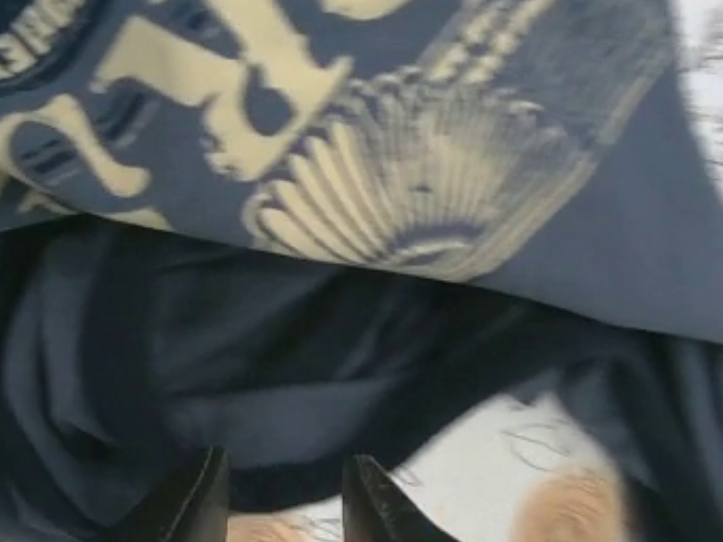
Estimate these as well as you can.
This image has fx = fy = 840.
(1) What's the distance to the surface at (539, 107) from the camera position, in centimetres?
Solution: The z-distance from the camera to the surface at (539, 107) is 18.0 centimetres.
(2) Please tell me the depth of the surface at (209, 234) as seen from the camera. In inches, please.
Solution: The camera is separated from the surface at (209, 234) by 5.9 inches.
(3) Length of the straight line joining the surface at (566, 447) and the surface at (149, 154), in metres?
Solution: The direct distance between the surface at (566, 447) and the surface at (149, 154) works out to 0.176 metres.
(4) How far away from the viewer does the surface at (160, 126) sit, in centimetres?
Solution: The estimated depth of the surface at (160, 126) from the camera is 14.2 centimetres.
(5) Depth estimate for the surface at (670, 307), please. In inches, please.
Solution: The surface at (670, 307) lies at roughly 8.3 inches from the camera.
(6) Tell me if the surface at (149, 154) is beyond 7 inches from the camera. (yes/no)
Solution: no
